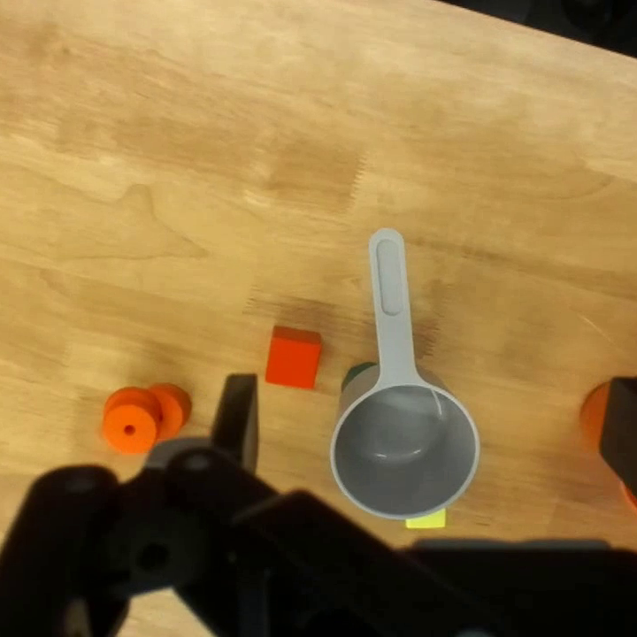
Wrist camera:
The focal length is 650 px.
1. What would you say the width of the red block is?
Roughly 3.3 cm.
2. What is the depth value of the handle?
Roughly 34.3 cm.
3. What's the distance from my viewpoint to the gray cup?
Roughly 43.0 cm.
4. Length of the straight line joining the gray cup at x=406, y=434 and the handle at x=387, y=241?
Roughly 14.8 cm.
